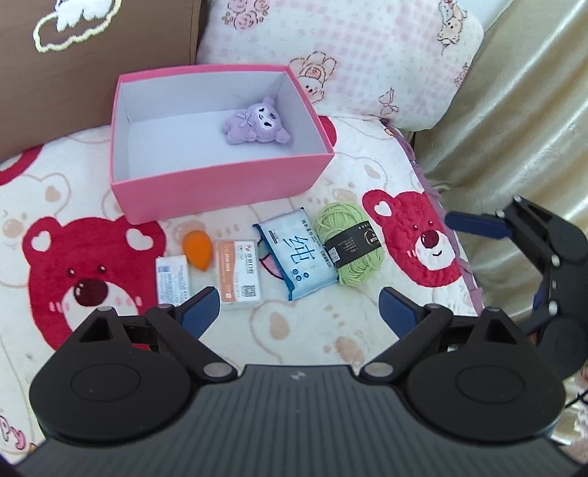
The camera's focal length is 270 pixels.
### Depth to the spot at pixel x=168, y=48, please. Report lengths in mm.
316 millimetres, roughly.

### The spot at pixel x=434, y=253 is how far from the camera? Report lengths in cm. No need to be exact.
It's about 48 centimetres away.

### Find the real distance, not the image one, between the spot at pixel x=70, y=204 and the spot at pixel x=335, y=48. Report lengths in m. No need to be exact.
They're about 0.51 metres apart.

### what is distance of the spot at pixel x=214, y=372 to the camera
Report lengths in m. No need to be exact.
Roughly 0.06 metres from the viewpoint.

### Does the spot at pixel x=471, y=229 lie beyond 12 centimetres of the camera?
yes

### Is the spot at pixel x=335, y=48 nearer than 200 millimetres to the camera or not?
no

